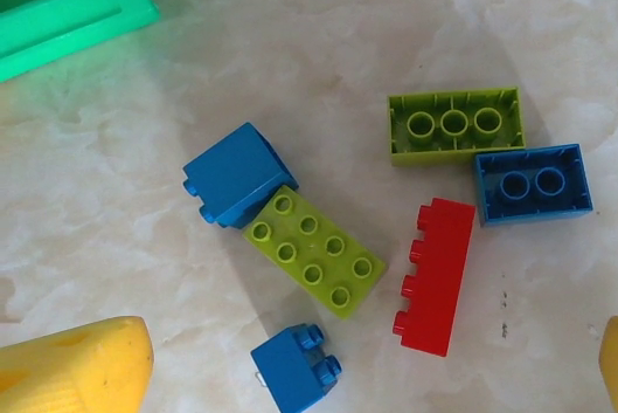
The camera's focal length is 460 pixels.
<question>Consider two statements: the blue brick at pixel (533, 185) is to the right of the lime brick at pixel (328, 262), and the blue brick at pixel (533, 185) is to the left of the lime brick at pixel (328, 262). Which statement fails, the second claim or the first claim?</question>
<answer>The second claim</answer>
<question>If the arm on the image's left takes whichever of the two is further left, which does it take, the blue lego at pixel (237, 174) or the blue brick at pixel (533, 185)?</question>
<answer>The blue lego</answer>
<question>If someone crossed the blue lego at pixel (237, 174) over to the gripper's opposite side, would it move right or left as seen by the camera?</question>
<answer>Right</answer>
